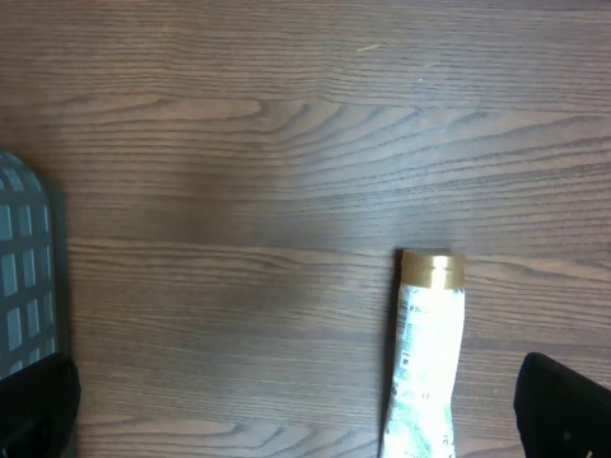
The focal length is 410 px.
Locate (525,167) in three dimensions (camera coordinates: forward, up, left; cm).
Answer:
(35.6, 5.2, -18.6)

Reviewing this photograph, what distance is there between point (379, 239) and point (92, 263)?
25.8 centimetres

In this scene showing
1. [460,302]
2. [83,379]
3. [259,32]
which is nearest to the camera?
[460,302]

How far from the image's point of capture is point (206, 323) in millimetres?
368

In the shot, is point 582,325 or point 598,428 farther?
point 582,325

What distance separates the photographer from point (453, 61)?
0.349 meters

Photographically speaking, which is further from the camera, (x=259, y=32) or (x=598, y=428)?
(x=259, y=32)

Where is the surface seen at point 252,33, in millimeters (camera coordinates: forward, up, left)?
(348, 166, 45)

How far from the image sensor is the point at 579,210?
35.8 centimetres

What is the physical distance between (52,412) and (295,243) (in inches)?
11.16

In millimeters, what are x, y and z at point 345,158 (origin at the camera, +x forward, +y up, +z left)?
(356, 60, -34)

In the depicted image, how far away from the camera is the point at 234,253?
0.363 meters

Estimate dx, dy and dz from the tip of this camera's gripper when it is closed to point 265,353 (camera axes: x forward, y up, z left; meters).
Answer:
(0.275, -0.077, 0.032)

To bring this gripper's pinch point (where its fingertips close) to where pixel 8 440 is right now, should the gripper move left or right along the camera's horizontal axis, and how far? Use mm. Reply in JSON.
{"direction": "left", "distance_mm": 49}

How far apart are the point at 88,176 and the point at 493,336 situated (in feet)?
1.261

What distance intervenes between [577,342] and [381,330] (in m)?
0.172

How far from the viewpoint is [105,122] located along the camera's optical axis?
1.164 ft

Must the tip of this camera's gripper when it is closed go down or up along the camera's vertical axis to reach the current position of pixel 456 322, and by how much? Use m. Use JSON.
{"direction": "down", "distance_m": 0.037}

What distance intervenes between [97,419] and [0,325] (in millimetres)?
167

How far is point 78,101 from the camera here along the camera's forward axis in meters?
0.354

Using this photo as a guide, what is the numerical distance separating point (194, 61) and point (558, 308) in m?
0.381

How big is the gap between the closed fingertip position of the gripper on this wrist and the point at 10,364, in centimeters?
26.2

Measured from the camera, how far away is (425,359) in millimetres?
317

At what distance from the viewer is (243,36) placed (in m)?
0.348

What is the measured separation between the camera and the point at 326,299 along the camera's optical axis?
0.365m

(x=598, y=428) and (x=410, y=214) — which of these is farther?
(x=410, y=214)

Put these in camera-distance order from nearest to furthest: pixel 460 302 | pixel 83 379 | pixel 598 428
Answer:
pixel 598 428
pixel 460 302
pixel 83 379
